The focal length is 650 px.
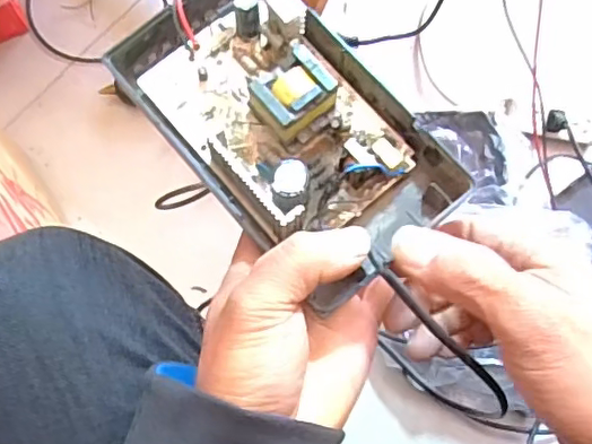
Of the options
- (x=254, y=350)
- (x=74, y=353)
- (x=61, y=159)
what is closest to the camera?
(x=254, y=350)

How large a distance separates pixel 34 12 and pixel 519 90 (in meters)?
0.635

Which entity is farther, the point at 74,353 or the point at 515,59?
the point at 515,59

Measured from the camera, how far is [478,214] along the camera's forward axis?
0.750 m

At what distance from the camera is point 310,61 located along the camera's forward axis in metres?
0.300

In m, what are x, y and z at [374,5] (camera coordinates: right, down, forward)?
(0.102, -0.283, 0.871)

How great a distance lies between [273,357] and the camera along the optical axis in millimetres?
267

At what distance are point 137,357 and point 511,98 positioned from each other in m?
0.650

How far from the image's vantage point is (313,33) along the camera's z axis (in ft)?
1.059

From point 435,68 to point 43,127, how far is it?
0.509 metres

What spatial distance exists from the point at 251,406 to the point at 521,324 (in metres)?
0.112

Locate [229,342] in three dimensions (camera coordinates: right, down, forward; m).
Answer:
(-0.028, 0.051, 0.270)

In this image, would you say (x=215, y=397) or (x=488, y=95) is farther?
(x=488, y=95)

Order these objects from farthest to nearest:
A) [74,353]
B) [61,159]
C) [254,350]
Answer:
1. [61,159]
2. [74,353]
3. [254,350]

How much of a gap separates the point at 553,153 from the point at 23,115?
2.176ft

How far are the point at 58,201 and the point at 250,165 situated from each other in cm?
58.0

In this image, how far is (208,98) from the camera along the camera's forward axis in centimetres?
32.8

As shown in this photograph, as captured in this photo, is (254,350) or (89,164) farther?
(89,164)

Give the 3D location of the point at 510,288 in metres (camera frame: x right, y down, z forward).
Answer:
(0.081, 0.026, 0.249)

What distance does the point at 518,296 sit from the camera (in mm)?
247

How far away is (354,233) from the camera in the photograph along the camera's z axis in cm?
28.9

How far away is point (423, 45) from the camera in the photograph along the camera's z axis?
0.860 m

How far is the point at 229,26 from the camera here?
0.339 meters
